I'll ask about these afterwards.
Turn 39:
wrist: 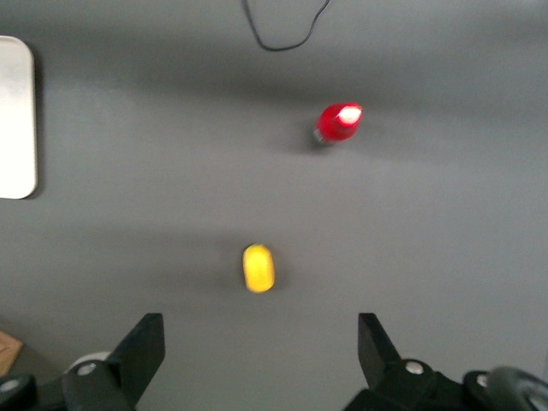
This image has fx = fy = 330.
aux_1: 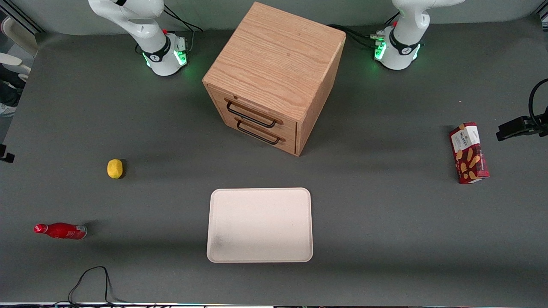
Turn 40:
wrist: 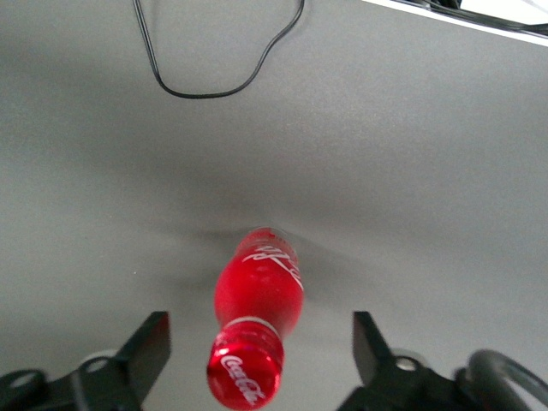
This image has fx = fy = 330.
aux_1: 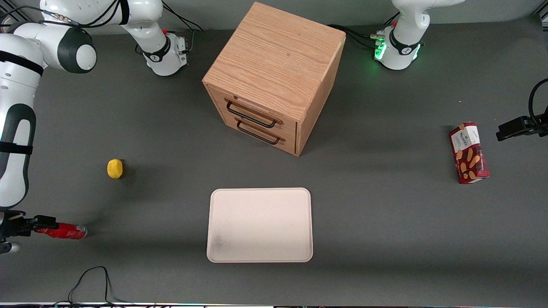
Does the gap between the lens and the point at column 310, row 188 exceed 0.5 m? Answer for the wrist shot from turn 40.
no
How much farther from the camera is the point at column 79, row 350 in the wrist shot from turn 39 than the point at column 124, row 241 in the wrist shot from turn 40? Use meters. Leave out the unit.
0.32
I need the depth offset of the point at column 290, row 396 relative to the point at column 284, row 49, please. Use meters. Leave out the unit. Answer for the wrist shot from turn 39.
0.08
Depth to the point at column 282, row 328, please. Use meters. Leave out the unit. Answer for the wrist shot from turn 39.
0.60
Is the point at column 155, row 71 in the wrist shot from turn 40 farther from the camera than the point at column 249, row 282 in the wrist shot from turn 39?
no
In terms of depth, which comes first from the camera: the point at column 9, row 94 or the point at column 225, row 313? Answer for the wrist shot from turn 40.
point at column 225, row 313
